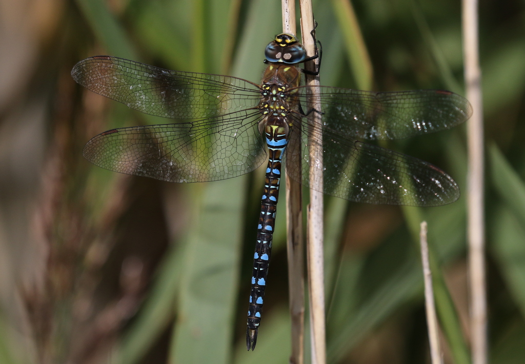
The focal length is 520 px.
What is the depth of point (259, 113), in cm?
10.6
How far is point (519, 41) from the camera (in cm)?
13.4
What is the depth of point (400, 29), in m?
0.126
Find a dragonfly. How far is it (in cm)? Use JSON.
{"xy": [269, 134], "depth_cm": 10.3}
